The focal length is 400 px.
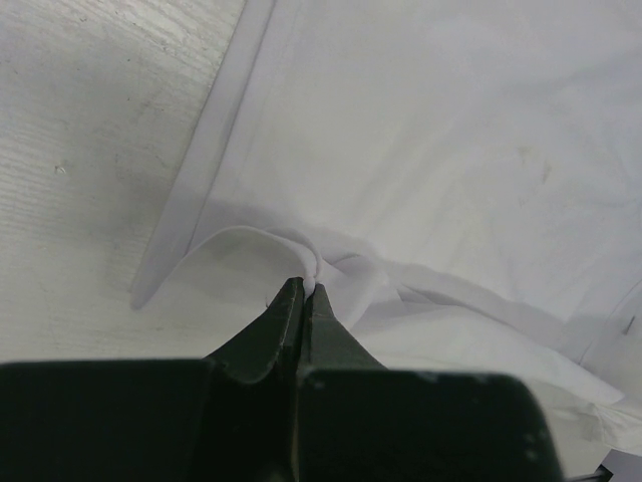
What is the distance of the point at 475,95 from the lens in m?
0.241

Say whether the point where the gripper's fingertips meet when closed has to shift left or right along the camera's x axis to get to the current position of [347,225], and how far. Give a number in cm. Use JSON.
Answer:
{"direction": "right", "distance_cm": 2.2}

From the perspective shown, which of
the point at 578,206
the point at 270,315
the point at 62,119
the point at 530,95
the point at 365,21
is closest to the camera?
the point at 270,315

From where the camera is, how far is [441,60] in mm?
221

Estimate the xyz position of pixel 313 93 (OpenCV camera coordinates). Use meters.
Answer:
(-0.003, -0.076, 0.197)

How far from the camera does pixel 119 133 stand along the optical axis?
0.546 feet

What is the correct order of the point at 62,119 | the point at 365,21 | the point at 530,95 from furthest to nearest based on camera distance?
the point at 530,95, the point at 365,21, the point at 62,119

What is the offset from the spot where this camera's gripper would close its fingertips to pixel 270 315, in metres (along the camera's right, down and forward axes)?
(-0.008, 0.002, -0.044)

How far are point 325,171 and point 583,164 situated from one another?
0.235 meters

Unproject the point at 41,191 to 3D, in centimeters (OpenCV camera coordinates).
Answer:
(-11.6, -2.3, 16.3)

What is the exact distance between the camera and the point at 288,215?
0.218 metres

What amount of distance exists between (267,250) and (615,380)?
594 mm

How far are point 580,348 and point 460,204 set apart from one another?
0.317 meters

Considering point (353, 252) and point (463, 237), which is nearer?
point (353, 252)

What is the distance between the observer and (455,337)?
32.4 cm

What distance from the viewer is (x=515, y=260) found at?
1.078 feet

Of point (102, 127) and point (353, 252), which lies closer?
point (102, 127)

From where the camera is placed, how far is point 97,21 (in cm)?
14.8

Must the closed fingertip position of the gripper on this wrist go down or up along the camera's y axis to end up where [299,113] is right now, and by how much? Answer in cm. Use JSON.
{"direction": "up", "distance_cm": 8.3}

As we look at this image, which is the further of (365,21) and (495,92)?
(495,92)

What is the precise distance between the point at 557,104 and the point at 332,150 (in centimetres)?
17.9

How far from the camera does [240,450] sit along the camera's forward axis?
0.050 meters

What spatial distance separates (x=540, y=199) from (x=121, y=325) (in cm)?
30.8

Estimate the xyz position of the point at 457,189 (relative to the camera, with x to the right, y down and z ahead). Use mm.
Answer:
(94, -38, 266)

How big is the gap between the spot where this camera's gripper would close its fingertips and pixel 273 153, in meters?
0.083

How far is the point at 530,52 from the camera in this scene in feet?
0.807

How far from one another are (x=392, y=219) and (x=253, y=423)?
21.2 cm
